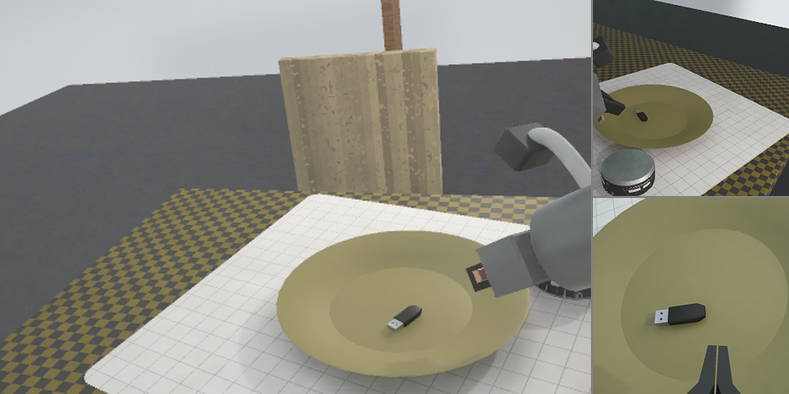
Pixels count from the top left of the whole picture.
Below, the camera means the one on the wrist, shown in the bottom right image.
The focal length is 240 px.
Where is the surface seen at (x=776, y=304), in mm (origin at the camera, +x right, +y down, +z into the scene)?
(68, 7, 181)

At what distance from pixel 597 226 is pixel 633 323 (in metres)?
0.153

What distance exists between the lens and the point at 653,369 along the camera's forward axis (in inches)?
7.34

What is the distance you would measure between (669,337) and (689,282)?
53 millimetres

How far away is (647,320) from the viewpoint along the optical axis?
0.210 metres

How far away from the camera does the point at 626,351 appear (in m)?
0.201

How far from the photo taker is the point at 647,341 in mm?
200

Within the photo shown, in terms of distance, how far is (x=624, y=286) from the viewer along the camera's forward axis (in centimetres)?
23.6

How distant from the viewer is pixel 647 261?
244 mm

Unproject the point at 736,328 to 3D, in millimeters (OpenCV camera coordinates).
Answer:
(36, 25, 182)

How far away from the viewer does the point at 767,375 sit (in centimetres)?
15.4

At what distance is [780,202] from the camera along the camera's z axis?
0.700 feet
